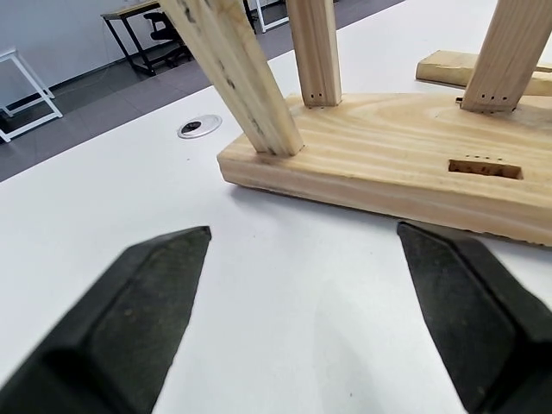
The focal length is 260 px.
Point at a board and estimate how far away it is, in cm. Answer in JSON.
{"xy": [380, 153], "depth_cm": 17.6}
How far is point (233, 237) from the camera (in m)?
0.19
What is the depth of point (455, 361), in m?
0.06
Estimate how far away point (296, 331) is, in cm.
13.9
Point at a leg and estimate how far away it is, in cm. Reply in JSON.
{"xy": [311, 16], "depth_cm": 19.2}
